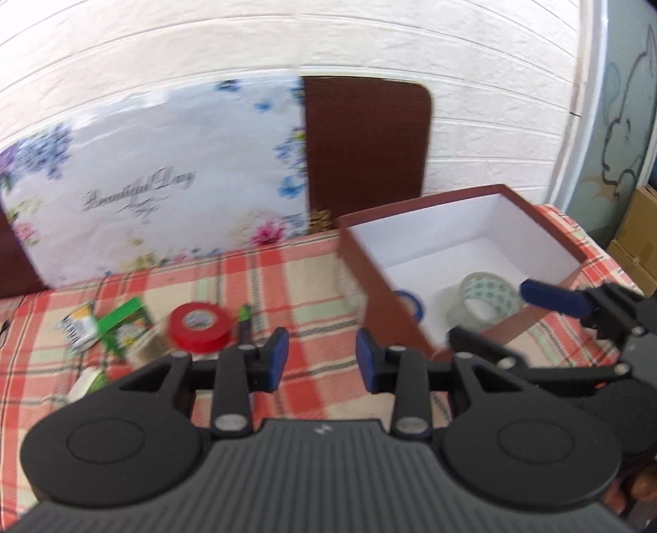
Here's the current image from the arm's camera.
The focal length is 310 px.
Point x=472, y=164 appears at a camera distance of 51 centimetres.
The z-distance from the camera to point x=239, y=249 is 45 centimetres.
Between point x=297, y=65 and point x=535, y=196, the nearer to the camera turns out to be point x=297, y=65.
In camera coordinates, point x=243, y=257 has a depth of 42 centimetres.
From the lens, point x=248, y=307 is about 34 centimetres away.
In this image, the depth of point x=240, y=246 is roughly 45 centimetres.
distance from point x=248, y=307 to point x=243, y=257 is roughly 11 centimetres
